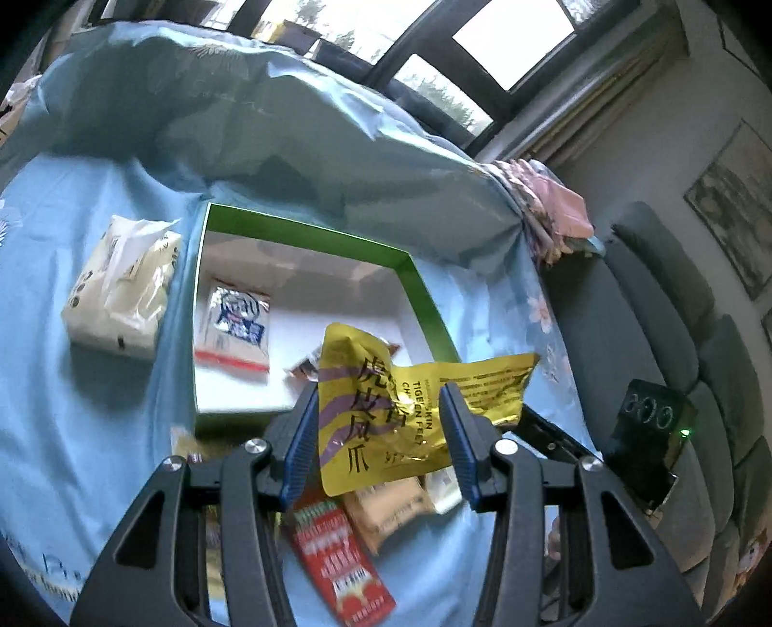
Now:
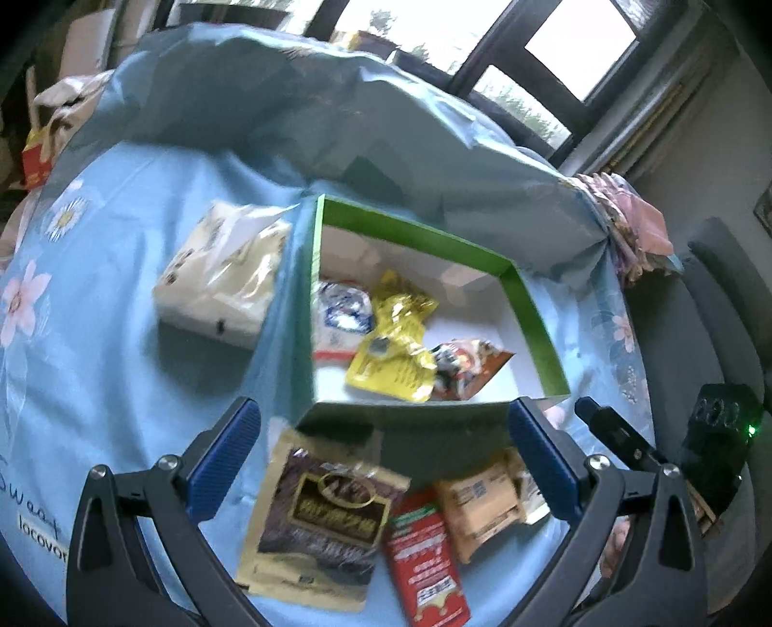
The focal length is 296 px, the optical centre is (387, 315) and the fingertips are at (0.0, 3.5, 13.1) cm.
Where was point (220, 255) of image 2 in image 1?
[114, 275]
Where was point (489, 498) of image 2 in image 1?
[388, 491]
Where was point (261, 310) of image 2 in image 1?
[153, 325]
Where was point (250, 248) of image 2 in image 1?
[141, 265]
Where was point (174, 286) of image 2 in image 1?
[78, 309]
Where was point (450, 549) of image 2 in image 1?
[358, 541]
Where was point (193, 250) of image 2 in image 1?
[92, 271]
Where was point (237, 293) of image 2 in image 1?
[130, 310]
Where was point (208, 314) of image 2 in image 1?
[108, 332]
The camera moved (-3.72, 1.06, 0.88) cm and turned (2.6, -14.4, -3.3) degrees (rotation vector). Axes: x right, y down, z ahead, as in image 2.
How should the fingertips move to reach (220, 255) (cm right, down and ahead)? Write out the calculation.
In image 1: (114, 275)
Lens distortion: too large to triangulate
Depth ≈ 18.2 cm
Right of the camera ≈ -11.8 cm
Down from the camera ≈ -4.2 cm
From the fingertips = (right, down, depth) - fingertips = (-11.8, -4.2, 18.2) - (0.0, 3.5, 13.1) = (-11.8, -7.7, 5.1) cm
Between the fingers? no
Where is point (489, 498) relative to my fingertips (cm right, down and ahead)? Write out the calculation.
In image 1: (388, 491)
Lens distortion: too large to triangulate
Depth ≈ 19.6 cm
Right of the camera ≈ 8.3 cm
Down from the camera ≈ 14.9 cm
From the fingertips = (right, down, depth) - fingertips = (8.3, 14.9, 19.6) - (0.0, 3.5, 13.1) = (8.3, 11.4, 6.5) cm
Between the fingers? no
